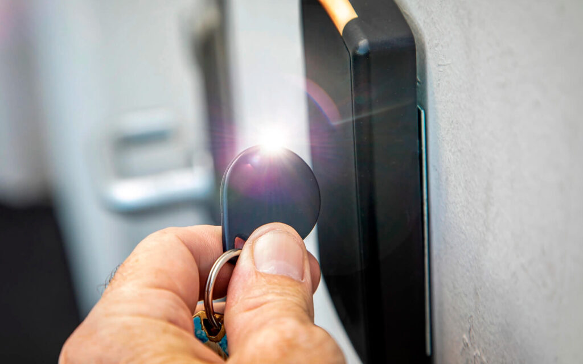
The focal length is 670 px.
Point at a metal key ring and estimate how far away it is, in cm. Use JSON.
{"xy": [212, 285], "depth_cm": 20.2}
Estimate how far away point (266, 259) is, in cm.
19.9
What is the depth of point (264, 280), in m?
0.20
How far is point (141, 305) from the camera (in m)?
0.19
